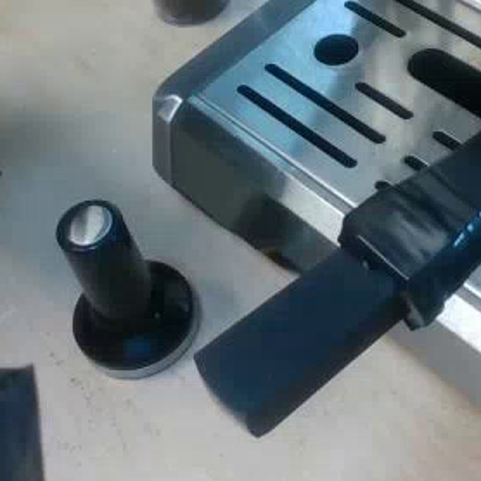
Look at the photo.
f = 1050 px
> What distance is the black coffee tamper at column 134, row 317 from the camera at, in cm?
41.1 centimeters
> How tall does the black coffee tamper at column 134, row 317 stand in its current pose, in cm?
7.2 centimeters
